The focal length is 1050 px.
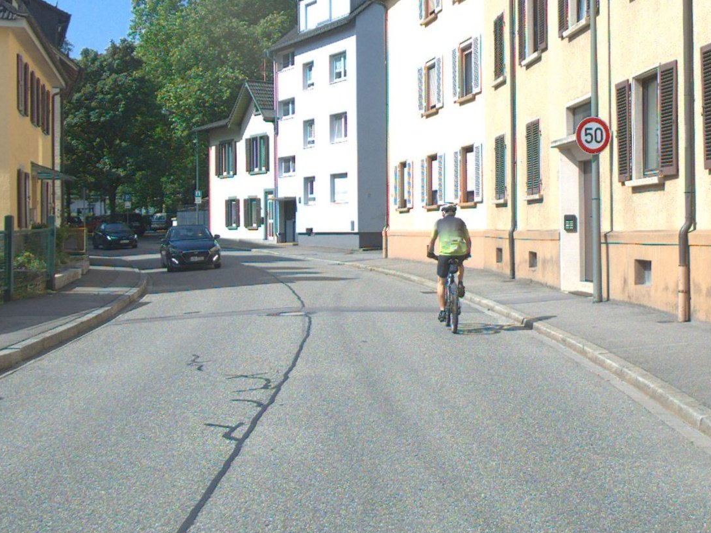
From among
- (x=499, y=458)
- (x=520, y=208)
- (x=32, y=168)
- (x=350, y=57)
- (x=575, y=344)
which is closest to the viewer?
(x=499, y=458)

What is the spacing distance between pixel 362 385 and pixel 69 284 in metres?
17.5

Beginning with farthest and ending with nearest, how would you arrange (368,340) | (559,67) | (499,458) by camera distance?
1. (559,67)
2. (368,340)
3. (499,458)

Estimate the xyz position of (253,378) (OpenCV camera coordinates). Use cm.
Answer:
(-99, 105, 1044)

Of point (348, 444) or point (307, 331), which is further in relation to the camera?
point (307, 331)

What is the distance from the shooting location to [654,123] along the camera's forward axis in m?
16.2

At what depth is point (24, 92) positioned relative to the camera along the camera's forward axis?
27321 millimetres

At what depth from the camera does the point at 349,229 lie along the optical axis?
5014cm

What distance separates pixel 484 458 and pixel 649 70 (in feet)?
32.5

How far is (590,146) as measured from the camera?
17.0 m

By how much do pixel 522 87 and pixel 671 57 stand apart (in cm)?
920

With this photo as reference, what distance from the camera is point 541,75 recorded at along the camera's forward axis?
21.8 metres

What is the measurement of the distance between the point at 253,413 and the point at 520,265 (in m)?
16.0

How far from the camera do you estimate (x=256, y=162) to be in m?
60.3

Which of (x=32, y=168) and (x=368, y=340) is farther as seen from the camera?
(x=32, y=168)

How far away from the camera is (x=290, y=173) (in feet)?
184

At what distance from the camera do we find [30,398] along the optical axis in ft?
34.4

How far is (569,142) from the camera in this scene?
1706 cm

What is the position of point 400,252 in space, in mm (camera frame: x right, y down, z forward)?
(1589, -477, 36695)

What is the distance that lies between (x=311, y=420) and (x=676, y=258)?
787 cm

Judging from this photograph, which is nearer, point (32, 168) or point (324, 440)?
point (324, 440)

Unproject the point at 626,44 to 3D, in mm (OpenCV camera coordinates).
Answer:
(4332, -3394, 16432)

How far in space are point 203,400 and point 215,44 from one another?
71.6 metres
